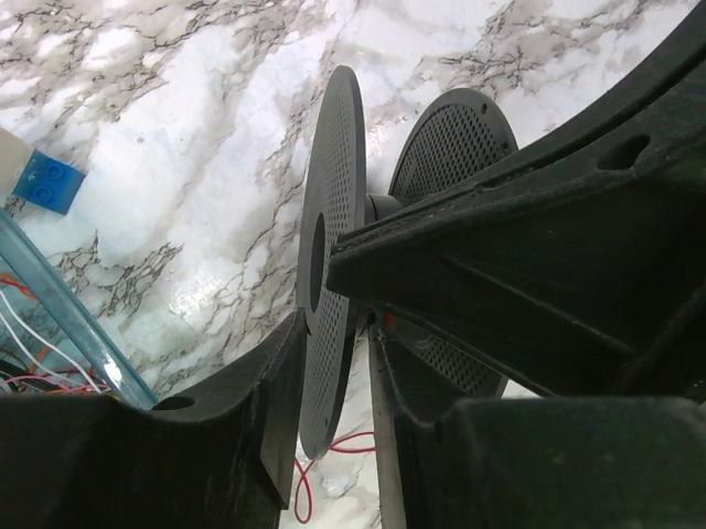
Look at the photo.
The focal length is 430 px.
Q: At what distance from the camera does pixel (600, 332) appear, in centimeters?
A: Pixel (600, 332) sits about 9.9 centimeters away.
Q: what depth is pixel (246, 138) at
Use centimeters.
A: Roughly 32.6 centimeters from the viewpoint.
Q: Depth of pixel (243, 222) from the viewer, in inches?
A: It's roughly 12.9 inches from the lens.
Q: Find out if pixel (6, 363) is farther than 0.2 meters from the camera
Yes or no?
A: yes
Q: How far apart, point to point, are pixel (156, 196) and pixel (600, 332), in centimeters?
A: Roughly 30.2 centimeters.
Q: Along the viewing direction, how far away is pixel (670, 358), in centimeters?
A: I'd say 9.1 centimeters.
